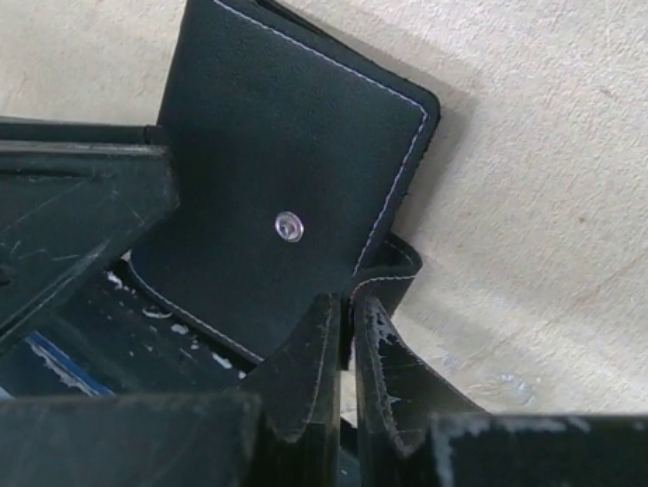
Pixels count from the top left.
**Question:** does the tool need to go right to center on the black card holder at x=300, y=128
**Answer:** No.

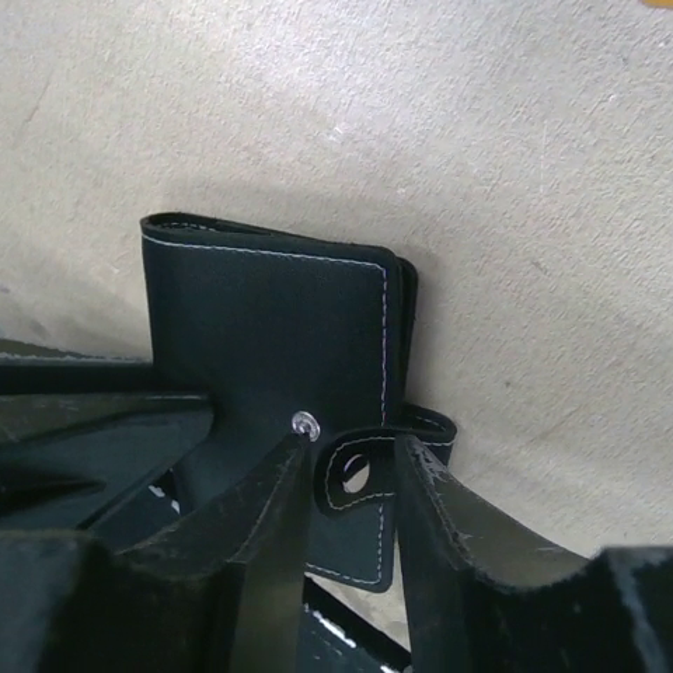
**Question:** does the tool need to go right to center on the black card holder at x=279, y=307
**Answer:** No.

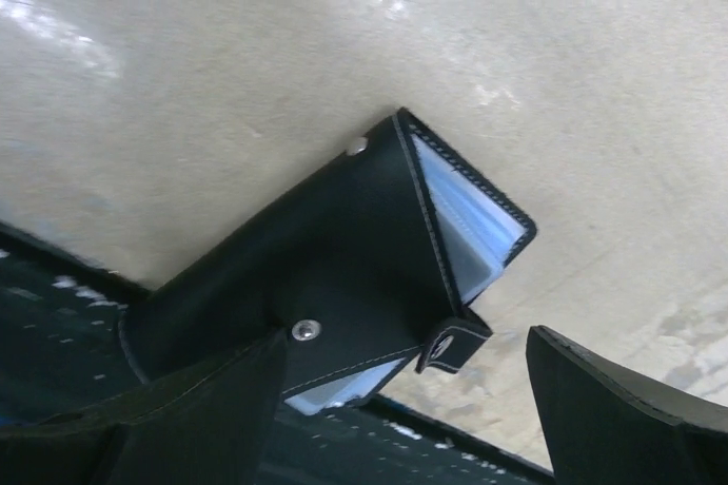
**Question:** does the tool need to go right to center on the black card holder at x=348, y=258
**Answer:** No.

